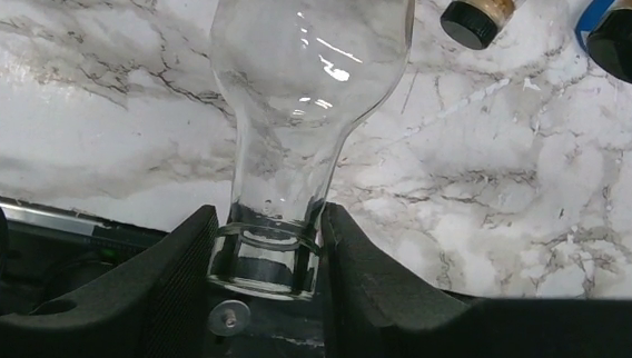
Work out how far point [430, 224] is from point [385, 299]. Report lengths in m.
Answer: approx 0.308 metres
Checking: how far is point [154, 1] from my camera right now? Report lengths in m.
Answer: Looks like 0.247 metres.
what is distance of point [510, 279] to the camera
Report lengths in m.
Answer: 0.433 metres.
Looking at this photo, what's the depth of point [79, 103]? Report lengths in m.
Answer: Roughly 0.255 metres.
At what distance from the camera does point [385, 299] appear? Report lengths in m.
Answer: Somewhere near 0.077 metres.
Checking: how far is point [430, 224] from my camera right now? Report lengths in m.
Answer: 0.376 metres from the camera.
